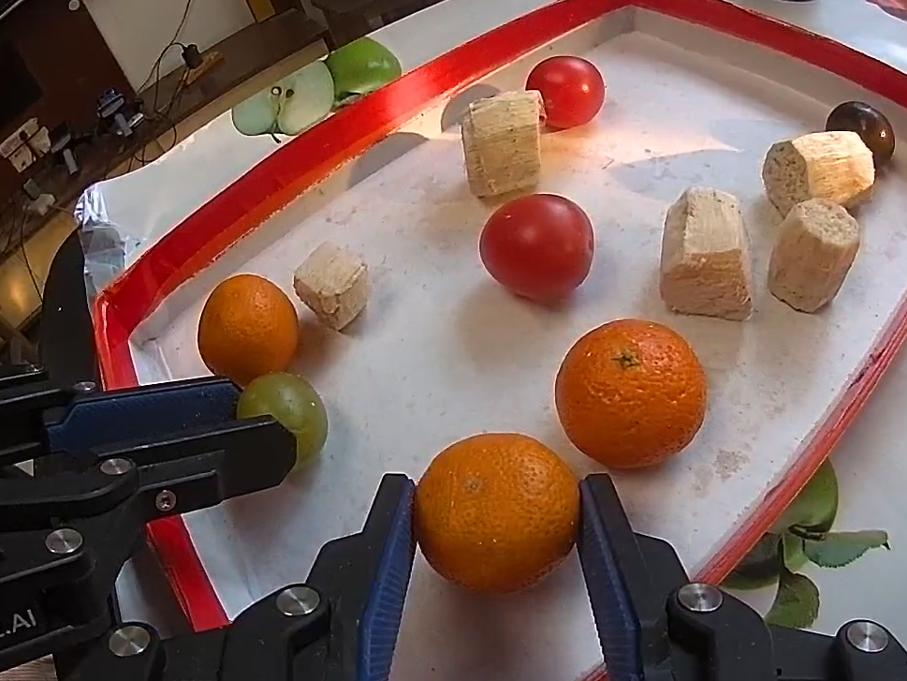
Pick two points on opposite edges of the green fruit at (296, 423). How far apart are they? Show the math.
Actual size ≈ 2.7 cm
Endpoints: (253, 381), (323, 449)
Apparent size = √((323 − 253)² + (449 − 381)²) = 98 px
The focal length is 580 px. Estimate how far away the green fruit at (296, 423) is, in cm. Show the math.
Distance from the camera = focal length × actual size / apparent size = 580 × 2.7 / 98 = 16.0 cm
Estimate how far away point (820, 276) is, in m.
0.143
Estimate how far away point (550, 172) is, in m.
0.212
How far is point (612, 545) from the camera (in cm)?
9.4
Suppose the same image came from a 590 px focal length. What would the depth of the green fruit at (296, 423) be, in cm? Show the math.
Distance from the camera = focal length × actual size / apparent size = 590 × 2.7 / 98 = 16.3 cm
